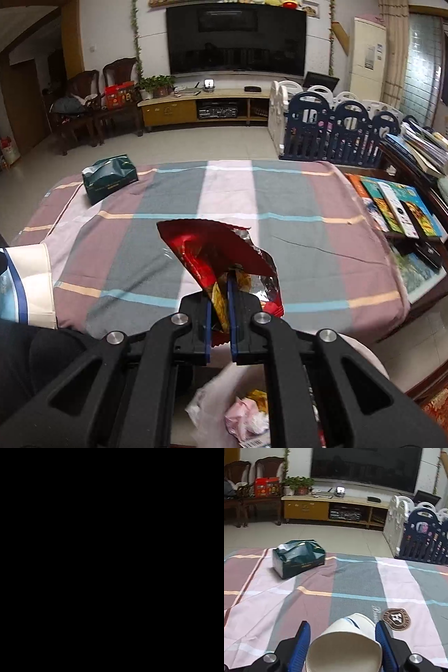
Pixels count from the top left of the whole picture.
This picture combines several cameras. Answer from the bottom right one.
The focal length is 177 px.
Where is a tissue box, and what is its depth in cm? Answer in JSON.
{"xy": [299, 558], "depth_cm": 52.4}
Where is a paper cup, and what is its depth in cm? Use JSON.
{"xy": [346, 666], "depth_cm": 9.9}
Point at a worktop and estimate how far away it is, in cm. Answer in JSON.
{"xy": [421, 580], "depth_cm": 60.9}
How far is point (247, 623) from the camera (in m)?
0.364
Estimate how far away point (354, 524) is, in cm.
256.7
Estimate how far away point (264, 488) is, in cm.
200.2
